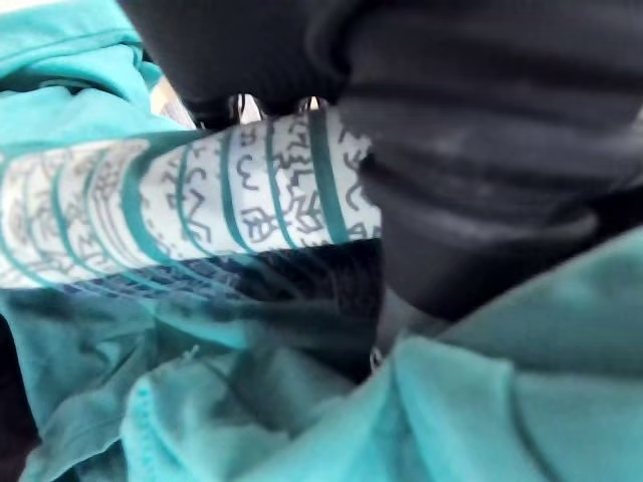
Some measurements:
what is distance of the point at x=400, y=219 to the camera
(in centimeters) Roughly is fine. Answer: 7
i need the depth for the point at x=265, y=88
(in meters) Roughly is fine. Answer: 0.07
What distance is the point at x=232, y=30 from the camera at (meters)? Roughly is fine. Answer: 0.06
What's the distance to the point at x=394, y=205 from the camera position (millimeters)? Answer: 65
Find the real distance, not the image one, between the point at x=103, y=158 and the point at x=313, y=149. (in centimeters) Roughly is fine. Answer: 7
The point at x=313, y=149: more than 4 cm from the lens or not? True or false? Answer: True
